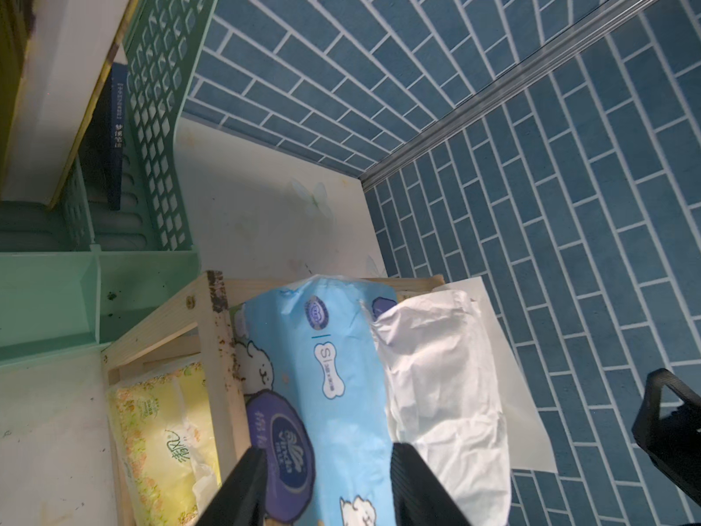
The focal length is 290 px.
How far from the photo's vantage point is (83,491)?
0.224 metres

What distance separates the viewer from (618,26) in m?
0.560

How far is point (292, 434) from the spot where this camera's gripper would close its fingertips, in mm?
32

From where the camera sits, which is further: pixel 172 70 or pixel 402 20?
pixel 402 20

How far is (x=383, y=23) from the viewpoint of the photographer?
0.444 metres

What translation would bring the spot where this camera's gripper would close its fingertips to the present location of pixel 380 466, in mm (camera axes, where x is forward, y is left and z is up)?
(35, -20, -28)

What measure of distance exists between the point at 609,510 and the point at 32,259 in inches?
35.92

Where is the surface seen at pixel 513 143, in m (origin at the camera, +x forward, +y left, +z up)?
(0.647, -0.330, 0.227)

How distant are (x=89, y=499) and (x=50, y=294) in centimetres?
16.9

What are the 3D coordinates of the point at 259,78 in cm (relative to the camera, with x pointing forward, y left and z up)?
(44.9, 13.9, 25.7)

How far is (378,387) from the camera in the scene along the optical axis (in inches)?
5.43

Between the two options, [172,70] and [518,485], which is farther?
[518,485]

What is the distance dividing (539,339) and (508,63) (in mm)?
508

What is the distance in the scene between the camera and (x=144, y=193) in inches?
13.62

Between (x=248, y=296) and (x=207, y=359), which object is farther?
(x=248, y=296)

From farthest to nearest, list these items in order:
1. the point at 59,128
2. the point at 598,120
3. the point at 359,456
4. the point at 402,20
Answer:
the point at 598,120 > the point at 402,20 > the point at 59,128 > the point at 359,456

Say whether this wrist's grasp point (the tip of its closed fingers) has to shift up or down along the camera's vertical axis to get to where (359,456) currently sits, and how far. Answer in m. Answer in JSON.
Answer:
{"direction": "down", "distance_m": 0.021}

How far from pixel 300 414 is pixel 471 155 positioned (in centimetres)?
69.9

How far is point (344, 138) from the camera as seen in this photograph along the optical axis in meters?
0.660

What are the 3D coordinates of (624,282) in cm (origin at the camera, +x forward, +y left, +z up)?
(55.4, -47.8, -3.5)

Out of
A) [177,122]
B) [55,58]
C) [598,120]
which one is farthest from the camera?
[598,120]

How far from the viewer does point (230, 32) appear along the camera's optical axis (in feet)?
1.206

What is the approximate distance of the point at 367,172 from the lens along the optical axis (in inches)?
32.76

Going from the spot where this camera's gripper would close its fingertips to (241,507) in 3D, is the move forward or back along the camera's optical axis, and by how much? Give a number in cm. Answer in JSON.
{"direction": "back", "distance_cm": 3.0}

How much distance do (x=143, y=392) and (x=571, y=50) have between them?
31.80 inches

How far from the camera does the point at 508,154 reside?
0.653 m

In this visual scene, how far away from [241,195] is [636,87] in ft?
2.222
